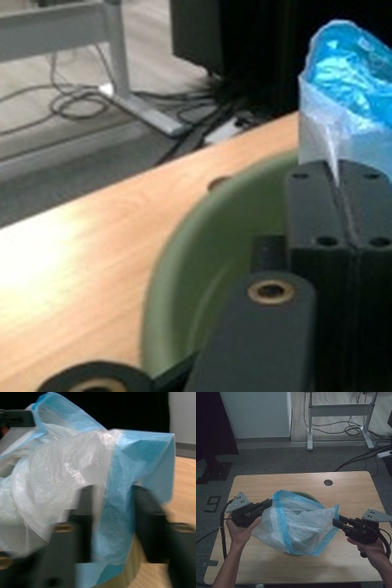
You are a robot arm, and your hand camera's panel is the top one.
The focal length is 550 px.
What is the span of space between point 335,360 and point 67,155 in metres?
1.89

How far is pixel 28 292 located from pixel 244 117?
170.3cm

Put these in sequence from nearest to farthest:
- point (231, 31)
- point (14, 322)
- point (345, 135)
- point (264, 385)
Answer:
point (264, 385)
point (345, 135)
point (14, 322)
point (231, 31)

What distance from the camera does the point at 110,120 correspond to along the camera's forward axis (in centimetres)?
213.0

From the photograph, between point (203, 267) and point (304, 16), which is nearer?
point (203, 267)

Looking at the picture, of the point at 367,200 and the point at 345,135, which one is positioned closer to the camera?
the point at 367,200

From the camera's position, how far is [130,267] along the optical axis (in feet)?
1.58

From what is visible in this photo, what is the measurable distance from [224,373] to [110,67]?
7.391 ft

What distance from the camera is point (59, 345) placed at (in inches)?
16.25

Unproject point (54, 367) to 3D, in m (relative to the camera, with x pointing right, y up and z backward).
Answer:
(-0.095, -0.119, -0.395)

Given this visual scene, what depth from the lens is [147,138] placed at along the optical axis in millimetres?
2029

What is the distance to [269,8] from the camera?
5.751ft

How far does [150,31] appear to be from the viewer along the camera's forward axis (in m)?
2.99

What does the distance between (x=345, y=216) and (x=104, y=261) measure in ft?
1.34

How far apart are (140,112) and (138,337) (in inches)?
70.44

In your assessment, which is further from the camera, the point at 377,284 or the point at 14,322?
the point at 14,322

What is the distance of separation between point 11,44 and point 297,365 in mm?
2004

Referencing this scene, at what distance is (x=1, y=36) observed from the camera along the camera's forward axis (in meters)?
1.88

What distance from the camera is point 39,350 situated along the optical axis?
40.9 centimetres

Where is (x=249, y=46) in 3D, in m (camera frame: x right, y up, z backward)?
(0.190, 0.514, -1.920)

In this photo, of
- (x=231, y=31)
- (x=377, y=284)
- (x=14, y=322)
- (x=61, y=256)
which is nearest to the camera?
(x=377, y=284)

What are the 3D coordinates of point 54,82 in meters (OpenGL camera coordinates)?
(-0.560, 0.462, -2.414)

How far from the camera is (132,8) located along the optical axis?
3321 mm
